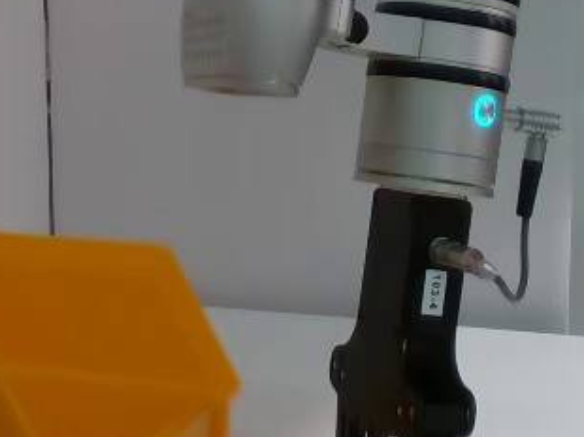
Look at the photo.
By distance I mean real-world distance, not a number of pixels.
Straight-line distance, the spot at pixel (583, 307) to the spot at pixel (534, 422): 201 centimetres.
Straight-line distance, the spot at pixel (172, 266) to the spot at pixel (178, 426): 8 centimetres.
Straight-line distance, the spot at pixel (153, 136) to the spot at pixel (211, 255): 10 centimetres.
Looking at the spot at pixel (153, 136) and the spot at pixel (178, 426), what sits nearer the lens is the spot at pixel (178, 426).
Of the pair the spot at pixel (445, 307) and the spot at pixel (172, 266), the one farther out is the spot at pixel (172, 266).
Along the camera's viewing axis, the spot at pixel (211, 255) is 89 centimetres out.
